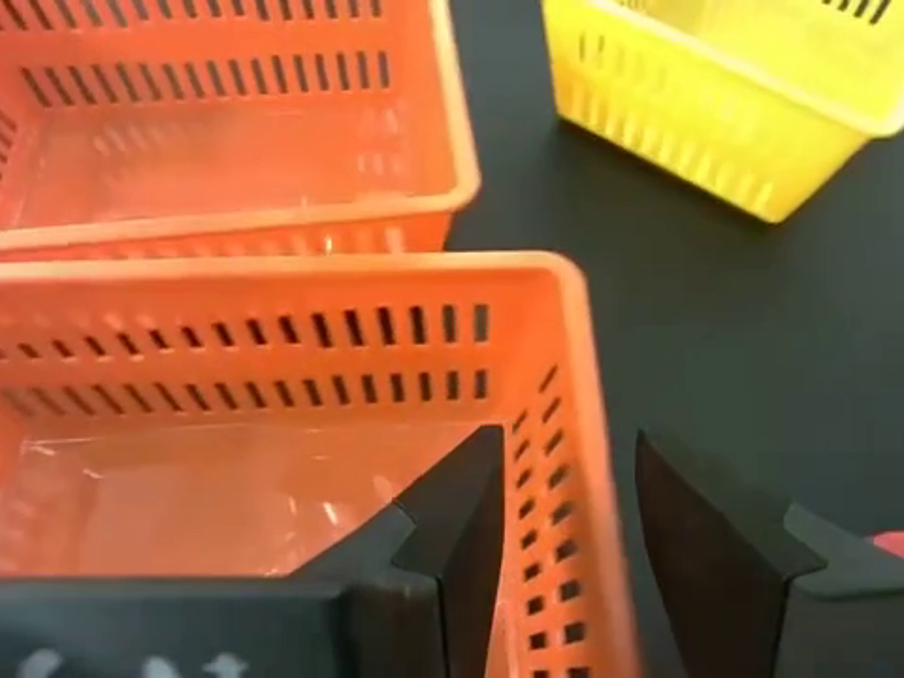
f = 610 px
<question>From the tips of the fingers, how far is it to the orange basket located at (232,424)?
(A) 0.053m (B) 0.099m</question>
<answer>(B) 0.099m</answer>
